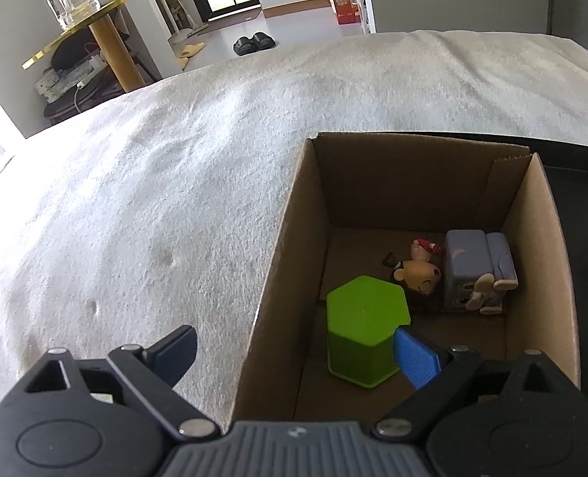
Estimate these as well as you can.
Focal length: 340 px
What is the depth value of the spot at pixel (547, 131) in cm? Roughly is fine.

30 centimetres

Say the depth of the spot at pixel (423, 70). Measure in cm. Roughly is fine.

43 centimetres

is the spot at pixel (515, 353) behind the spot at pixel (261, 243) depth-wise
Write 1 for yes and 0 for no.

0

